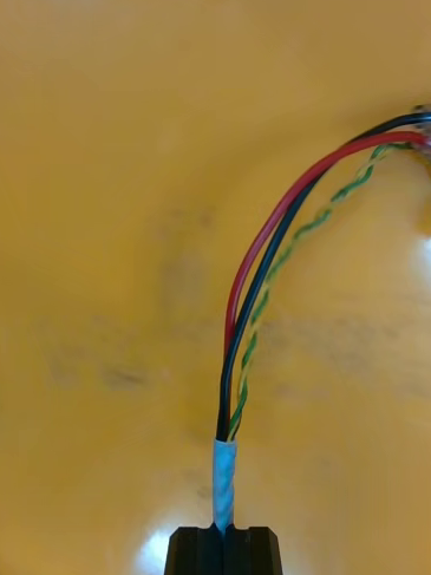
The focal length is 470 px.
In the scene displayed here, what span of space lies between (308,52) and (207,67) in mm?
21

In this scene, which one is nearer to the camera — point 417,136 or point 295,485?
point 417,136

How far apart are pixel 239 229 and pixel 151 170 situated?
2.3cm

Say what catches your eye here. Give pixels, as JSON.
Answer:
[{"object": "cable", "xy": [261, 281]}]

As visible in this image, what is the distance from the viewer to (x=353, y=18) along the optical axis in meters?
0.096

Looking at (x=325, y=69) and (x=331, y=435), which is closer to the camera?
(x=325, y=69)

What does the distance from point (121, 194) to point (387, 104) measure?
0.197 ft

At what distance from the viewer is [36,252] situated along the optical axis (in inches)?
4.11

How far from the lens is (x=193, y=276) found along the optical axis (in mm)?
107

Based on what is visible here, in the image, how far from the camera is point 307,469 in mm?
120

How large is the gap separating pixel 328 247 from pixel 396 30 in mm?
46

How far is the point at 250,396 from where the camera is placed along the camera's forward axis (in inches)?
4.51

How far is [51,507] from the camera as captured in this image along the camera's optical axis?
0.120m

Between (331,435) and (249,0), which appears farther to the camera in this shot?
(331,435)

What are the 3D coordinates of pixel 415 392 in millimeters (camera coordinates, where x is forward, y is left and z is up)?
(116, -51, -27)

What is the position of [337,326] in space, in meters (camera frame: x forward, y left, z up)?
(0.111, -0.029, -0.009)

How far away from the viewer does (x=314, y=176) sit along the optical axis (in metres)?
0.101

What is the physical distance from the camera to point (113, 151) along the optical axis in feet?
0.329
